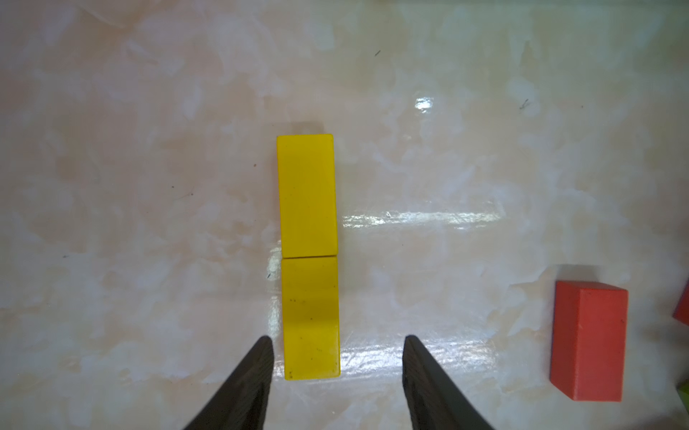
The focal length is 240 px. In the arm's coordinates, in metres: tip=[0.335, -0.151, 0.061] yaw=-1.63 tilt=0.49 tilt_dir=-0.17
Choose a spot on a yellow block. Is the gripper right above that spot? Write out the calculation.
Yellow block: at (311, 316)
Where the gripper would land: (337, 313)
Error right in the picture ≈ -0.014 m
Error up in the picture ≈ -0.002 m
Picture right, in the arm's axes = (cos(yaw), sin(yaw)) = (cos(-1.63), sin(-1.63)) = (-0.059, -0.998)
Picture up, in the arm's axes = (-sin(yaw), cos(yaw)) = (0.998, -0.059)
Move = error right × picture right + error up × picture up = -0.014 × (-0.059, -0.998) + (-0.002) × (0.998, -0.059) = (-0.001, 0.014) m
Target = tip + move = (0.335, -0.151) + (-0.001, 0.014) = (0.334, -0.137) m
Distance to move = √((-0.001)² + 0.014²) = 0.014 m
Lined up (within 0.02 m)? 0.014 < 0.02, so yes
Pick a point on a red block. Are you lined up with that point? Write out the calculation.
Red block: at (589, 342)
Where the gripper would land: (337, 313)
Error right in the picture ≈ 0.139 m
Error up in the picture ≈ -0.019 m
Picture right, in the arm's axes = (cos(yaw), sin(yaw)) = (cos(-1.63), sin(-1.63)) = (-0.059, -0.998)
Picture up, in the arm's axes = (-sin(yaw), cos(yaw)) = (0.998, -0.059)
Move = error right × picture right + error up × picture up = 0.139 × (-0.059, -0.998) + (-0.019) × (0.998, -0.059) = (-0.027, -0.138) m
Target = tip + move = (0.335, -0.151) + (-0.027, -0.138) = (0.308, -0.289) m
Distance to move = √((-0.027)² + (-0.138)²) = 0.141 m
Lined up (within 0.02 m)? 0.141 ≥ 0.02, so no
